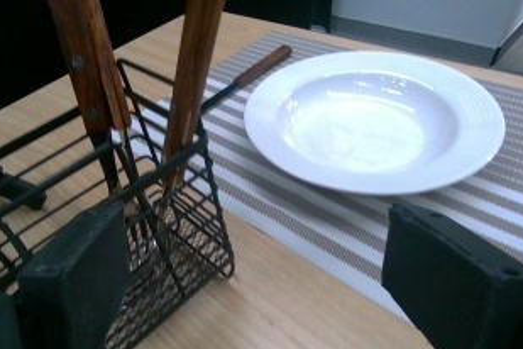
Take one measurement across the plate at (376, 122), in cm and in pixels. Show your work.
Real size ~ 20.6 cm
Opposite edges: (246, 122), (503, 122)
Apparent size = 503 - 246 = 257 px
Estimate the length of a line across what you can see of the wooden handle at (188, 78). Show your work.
Real size ~ 1.2 cm
Opposite edges: (175, 76), (205, 82)
Apparent size = sqrt((205 - 175)**2 + (82 - 76)**2) = 31 px
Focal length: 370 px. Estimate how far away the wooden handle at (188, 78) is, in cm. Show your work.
Distance = focal length * real size / apparent size = 370 * 1.2 / 31 = 14.3 cm
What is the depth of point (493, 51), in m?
1.420
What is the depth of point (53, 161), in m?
0.394
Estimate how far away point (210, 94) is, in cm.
44.2
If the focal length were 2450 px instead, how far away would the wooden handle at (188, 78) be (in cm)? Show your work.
Distance = focal length * real size / apparent size = 2450 * 1.2 / 31 = 94.8 cm
